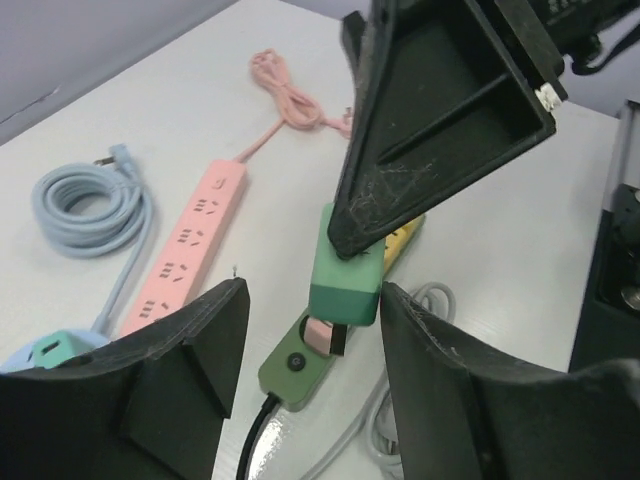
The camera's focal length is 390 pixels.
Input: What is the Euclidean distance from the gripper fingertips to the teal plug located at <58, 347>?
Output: 238 mm
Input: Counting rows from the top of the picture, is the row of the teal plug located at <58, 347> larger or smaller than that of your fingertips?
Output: larger
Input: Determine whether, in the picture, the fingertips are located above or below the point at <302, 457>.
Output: above
